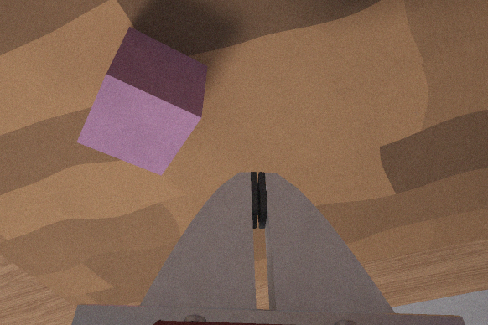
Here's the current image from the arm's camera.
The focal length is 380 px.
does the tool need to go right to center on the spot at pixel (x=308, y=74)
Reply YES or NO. YES.
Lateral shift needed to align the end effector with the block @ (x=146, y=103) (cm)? Left 4 centimetres.
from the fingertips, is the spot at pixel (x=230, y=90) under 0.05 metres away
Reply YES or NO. NO.
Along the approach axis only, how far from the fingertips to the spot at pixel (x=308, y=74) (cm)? 7 centimetres.
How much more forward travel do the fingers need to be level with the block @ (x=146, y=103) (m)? 0.03 metres.
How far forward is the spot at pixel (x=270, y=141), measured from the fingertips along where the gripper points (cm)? 7 centimetres.
